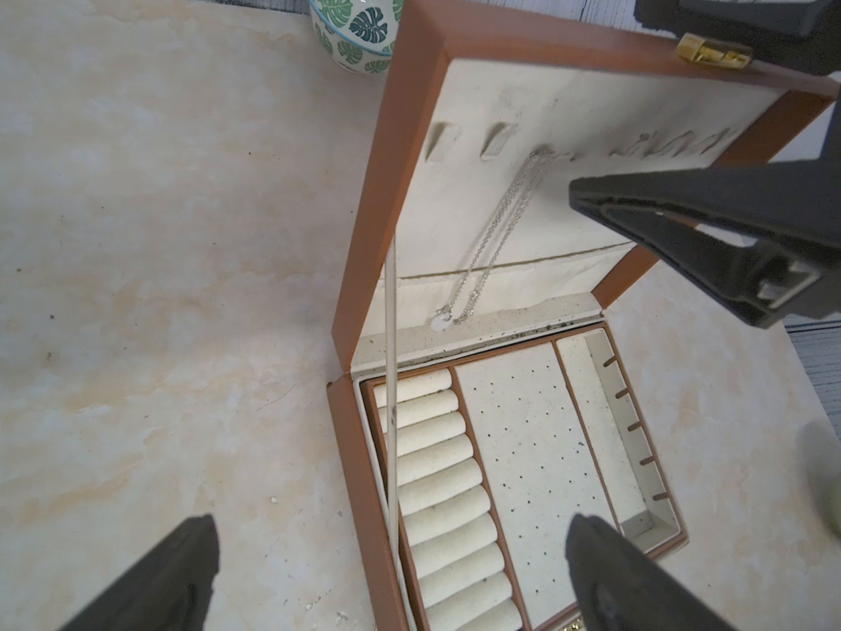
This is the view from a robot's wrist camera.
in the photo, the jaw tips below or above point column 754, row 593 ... above
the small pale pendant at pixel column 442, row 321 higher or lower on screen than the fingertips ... higher
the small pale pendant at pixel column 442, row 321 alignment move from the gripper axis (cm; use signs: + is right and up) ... 4, -3
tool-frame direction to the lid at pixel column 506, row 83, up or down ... up
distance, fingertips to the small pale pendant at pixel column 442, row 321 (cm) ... 16
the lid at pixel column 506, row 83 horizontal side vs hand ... right
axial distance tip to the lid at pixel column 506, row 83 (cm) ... 6
